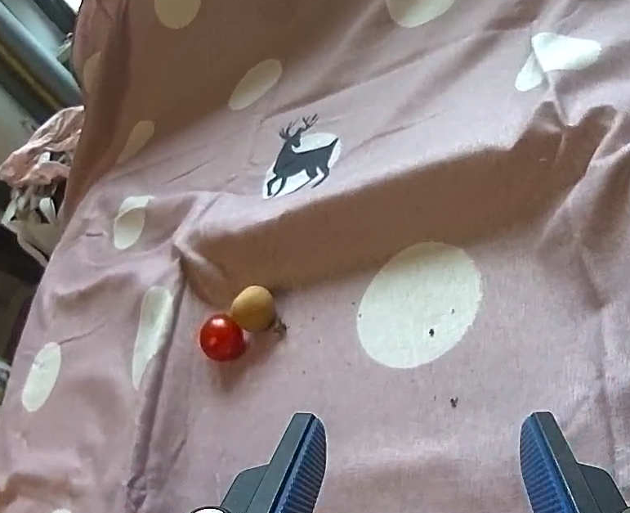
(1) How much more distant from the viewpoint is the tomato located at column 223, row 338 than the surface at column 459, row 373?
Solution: 7.8 cm
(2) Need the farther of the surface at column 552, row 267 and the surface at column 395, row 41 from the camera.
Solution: the surface at column 395, row 41
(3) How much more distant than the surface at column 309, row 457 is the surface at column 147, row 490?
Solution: 14.6 cm
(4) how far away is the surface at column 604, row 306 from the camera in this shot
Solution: 17.6 cm
